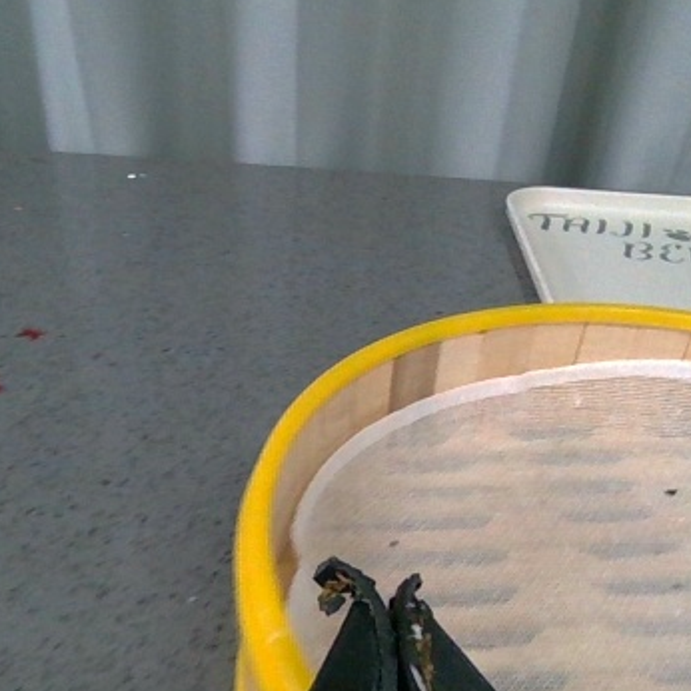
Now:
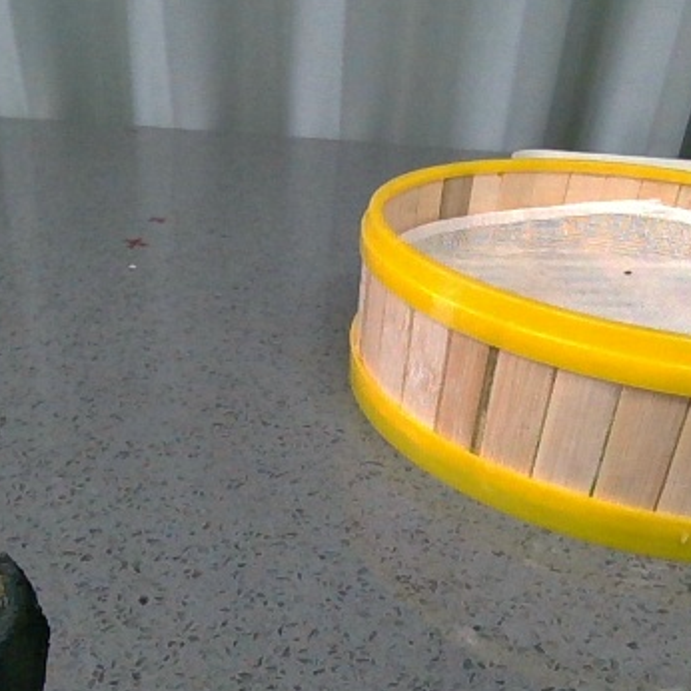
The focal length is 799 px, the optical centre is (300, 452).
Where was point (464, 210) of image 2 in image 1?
[428, 388]
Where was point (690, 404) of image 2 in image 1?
out of view
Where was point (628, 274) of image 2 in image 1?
[671, 496]
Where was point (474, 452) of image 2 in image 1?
out of view
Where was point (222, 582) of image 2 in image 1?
out of view
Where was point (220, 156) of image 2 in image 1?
[146, 198]
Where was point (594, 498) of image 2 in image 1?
out of view
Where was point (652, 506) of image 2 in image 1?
out of view
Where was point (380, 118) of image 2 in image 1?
[347, 138]
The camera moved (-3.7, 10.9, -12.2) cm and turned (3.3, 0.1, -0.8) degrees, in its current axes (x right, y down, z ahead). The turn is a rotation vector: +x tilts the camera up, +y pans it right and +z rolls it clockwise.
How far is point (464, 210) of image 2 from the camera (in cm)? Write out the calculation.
Same point in image 1: (428, 388)
Lens distortion: small
With the camera's turn undone = (428, 388) rotated by (-3.3, -0.1, 0.8) degrees = (427, 436)
Disparity in y = 436 − 210 = 226 px
Pixels from centre = 436 − 452 = -16 px
Depth = (focal length × move down − pixels from centre × move ahead) ÷ disparity = (799 × 10.9 − (-16) × (-12.2)) ÷ 226 = (8709.1 − 195.2) ÷ 226 = 8513.9 ÷ 226 = 37.7 cm
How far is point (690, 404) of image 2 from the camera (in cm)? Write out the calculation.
Same point in image 1: out of view, so can't triangulate
Estimated depth ≈ 20.9 cm
